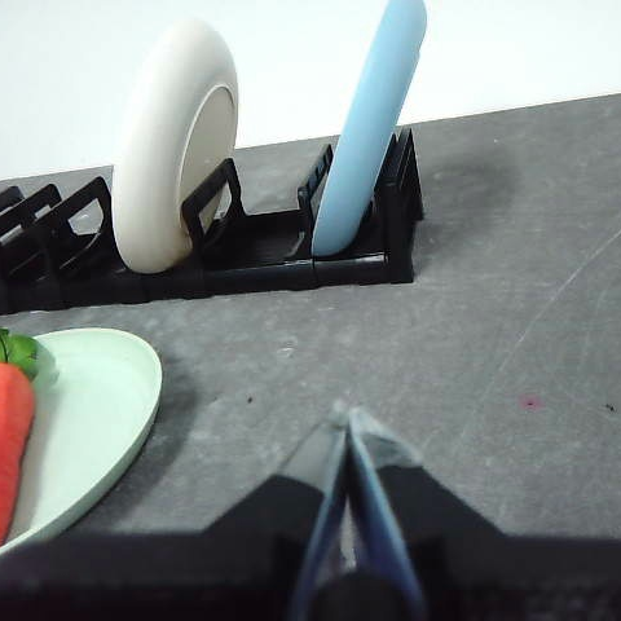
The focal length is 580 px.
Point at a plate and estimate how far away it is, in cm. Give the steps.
Position in the image: (181, 110)
Edges: (136, 271), (211, 27)
Size in the image = sqrt((211 - 136)^2 + (271 - 27)^2) = 255 px
Real size ≈ 18.1 cm
Depth = focal length * real size / size in the image = 580 * 18.1 / 255 = 41.2 cm
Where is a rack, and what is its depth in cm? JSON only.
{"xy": [35, 265], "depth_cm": 52.1}
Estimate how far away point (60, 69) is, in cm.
79.1
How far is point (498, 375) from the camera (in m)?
0.32
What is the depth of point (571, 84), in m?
0.69
